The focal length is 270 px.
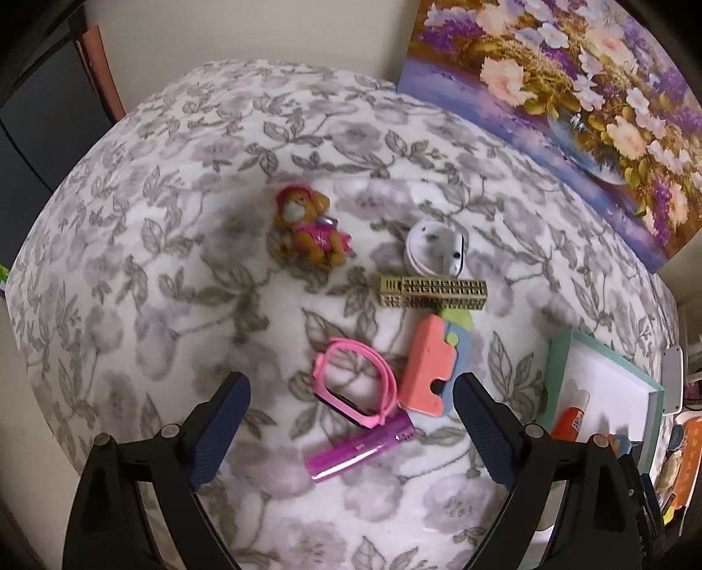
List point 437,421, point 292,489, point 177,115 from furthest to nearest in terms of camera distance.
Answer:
point 177,115 → point 437,421 → point 292,489

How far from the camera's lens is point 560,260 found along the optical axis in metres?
0.24

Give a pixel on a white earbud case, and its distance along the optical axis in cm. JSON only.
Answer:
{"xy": [435, 251], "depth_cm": 22.8}

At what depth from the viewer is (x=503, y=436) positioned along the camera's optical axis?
0.07 m

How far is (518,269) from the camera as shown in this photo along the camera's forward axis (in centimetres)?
22.8

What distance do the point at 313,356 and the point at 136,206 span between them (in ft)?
0.90

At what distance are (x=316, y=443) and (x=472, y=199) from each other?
0.26 metres

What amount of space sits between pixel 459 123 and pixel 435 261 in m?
0.25

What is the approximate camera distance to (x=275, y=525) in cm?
14.4

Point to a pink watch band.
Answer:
[358,388]

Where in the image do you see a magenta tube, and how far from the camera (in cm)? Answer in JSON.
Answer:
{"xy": [360, 449], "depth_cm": 16.2}

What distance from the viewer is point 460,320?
0.20 metres

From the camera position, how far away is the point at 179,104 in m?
0.31

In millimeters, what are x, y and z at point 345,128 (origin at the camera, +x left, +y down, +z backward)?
(5, -212, -282)

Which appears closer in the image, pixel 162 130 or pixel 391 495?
pixel 391 495

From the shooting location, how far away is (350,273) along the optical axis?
0.707 feet

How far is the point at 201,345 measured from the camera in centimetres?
18.7

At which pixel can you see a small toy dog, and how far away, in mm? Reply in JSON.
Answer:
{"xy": [309, 229], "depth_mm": 202}

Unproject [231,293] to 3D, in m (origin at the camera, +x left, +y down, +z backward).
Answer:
(0.096, -0.006, -0.203)

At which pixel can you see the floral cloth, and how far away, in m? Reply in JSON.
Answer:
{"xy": [176, 263], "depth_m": 0.208}

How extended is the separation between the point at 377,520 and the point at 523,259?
0.897 feet

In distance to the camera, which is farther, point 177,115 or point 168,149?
point 177,115
